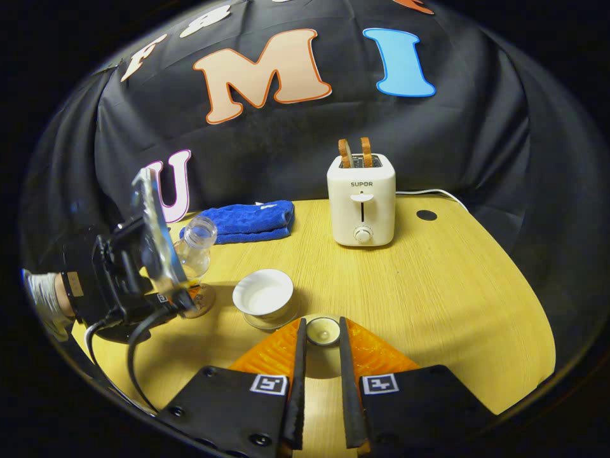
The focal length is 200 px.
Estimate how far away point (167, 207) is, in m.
0.60
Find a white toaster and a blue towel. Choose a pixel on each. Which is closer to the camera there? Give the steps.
White toaster: at (361, 185), depth: about 31.7 cm
Blue towel: at (248, 223), depth: about 47.9 cm
Comparison: 31.7 < 47.9
Closer to the camera: white toaster
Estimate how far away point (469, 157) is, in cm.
43.5
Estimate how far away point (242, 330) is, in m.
0.25
